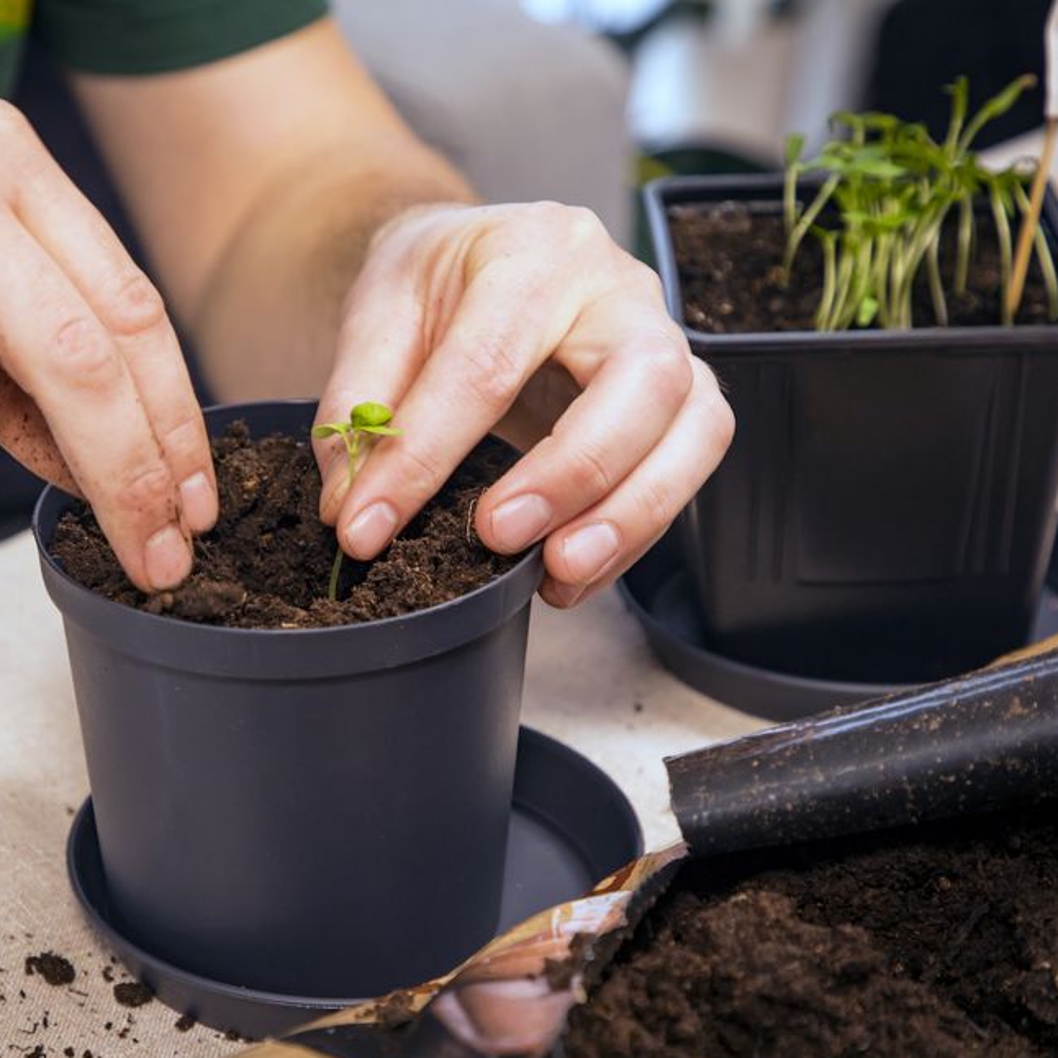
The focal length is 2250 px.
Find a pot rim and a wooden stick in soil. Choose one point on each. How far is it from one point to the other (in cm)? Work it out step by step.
Pot rim: pixel (272, 639), depth ≈ 50.2 cm
Wooden stick in soil: pixel (1029, 225), depth ≈ 66.4 cm
Offset across the image ≈ 24.8 cm
Depth offset = 66.4 − 50.2 = 16.2 cm
Distance = √(offset across the image² + depth offset²) = √(24.8² + 16.2²) = 29.6 cm
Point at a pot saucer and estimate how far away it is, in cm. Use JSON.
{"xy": [538, 880], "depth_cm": 60.5}
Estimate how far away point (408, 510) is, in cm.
56.7
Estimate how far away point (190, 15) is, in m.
0.851
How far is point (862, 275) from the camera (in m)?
0.674
